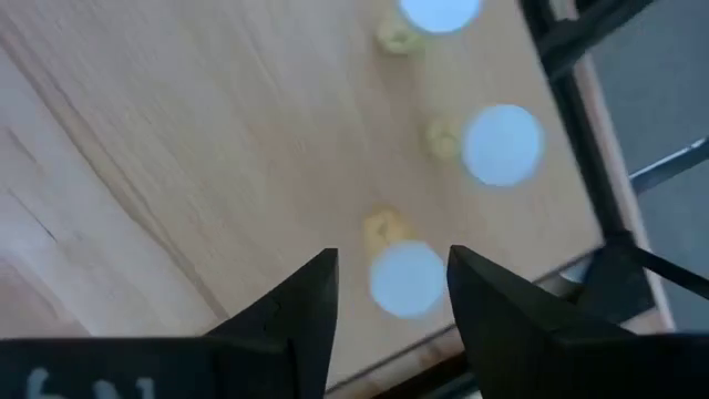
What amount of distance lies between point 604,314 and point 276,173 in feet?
0.731

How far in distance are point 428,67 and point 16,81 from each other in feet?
0.715

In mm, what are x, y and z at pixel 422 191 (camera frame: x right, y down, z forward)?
(32, -5, 179)

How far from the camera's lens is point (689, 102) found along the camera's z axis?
109.9cm

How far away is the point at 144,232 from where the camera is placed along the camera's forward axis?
0.217 m

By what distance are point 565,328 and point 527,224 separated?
140 millimetres

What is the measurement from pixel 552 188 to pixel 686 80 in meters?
1.319

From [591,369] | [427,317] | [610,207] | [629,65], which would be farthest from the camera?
[629,65]

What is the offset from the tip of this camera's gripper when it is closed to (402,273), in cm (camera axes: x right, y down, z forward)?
(0.5, 0.6, 1.4)

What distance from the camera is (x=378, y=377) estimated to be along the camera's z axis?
0.251 m

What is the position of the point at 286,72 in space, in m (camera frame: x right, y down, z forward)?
(-0.032, -0.058, 0.160)

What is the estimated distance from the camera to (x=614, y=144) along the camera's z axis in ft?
0.723

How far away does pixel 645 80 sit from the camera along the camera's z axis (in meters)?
1.066

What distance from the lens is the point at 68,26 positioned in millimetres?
148

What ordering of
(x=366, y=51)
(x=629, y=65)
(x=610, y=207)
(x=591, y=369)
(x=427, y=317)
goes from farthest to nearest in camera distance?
(x=629, y=65)
(x=610, y=207)
(x=427, y=317)
(x=366, y=51)
(x=591, y=369)

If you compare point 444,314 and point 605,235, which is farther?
point 605,235

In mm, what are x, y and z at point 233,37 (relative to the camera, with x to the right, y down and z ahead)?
(-54, -72, 155)

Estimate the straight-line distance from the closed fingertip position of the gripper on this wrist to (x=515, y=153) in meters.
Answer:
0.053

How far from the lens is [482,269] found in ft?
0.281

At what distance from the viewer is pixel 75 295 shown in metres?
0.223

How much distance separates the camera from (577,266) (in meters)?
0.224

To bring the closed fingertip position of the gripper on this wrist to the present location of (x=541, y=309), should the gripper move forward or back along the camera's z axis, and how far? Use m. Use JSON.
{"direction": "back", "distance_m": 0.043}

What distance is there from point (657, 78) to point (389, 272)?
135.9 cm

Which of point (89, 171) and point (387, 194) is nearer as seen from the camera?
point (387, 194)

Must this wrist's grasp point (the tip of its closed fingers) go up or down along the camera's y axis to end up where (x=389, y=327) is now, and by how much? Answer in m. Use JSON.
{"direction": "down", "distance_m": 0.050}

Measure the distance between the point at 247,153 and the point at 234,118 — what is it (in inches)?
0.66

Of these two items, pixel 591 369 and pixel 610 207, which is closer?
pixel 591 369
